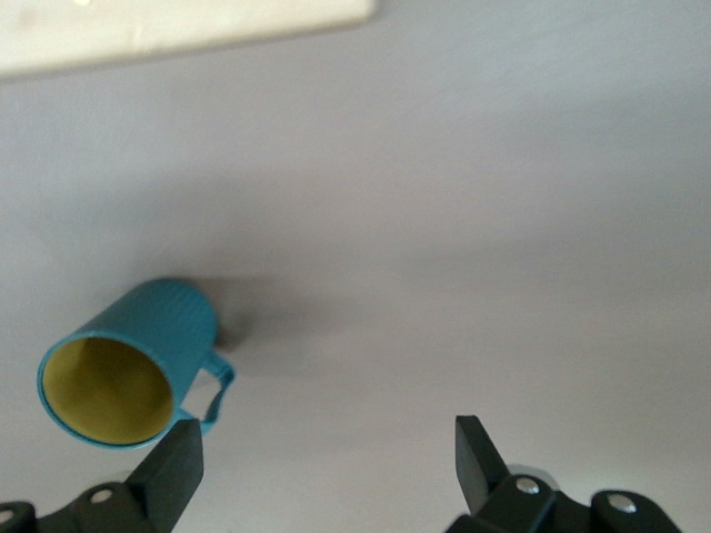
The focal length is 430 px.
tcp to the handle along the approach axis, how far
Give it in centimetres. Reply in plain English.
Roughly 15.4 cm.
The handle: left or right of the hand? Reply in plain English.
Hmm, left.
